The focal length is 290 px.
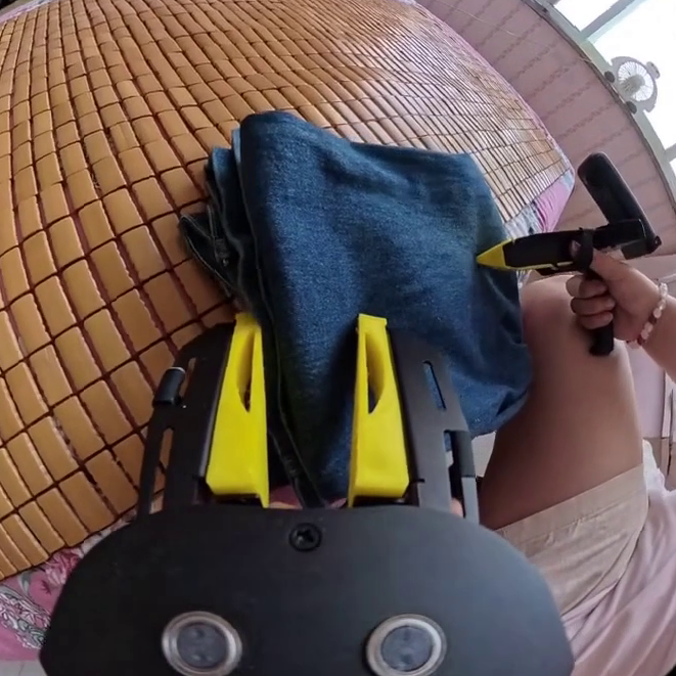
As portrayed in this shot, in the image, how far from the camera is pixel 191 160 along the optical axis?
0.214m

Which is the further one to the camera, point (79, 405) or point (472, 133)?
point (472, 133)

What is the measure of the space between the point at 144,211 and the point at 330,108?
0.272 meters

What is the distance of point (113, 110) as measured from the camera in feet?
0.597

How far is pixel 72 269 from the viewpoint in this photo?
157 mm

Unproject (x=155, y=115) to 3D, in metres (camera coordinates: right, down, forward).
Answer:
(-0.191, -0.232, 0.205)

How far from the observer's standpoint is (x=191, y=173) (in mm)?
212

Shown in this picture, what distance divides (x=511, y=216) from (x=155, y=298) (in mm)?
534

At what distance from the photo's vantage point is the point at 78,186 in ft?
0.533

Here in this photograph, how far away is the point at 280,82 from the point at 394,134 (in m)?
0.174

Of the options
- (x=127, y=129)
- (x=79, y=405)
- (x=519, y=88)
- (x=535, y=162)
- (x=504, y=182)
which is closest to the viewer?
(x=79, y=405)

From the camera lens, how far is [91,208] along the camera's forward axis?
16.7cm

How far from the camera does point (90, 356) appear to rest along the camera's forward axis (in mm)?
159

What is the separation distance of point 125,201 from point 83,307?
0.095 meters

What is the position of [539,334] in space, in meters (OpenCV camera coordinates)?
(0.277, 0.002, 0.342)

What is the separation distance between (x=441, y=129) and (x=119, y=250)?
0.507 m

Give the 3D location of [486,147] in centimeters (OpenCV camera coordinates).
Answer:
(30.5, -36.9, 45.2)

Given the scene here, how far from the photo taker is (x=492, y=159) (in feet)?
1.474

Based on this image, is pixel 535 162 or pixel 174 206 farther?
pixel 535 162

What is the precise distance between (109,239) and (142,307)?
6.5cm

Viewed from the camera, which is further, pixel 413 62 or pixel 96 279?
pixel 413 62

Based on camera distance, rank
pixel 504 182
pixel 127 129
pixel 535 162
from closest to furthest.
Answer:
pixel 127 129 → pixel 504 182 → pixel 535 162

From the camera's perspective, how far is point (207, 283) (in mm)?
203
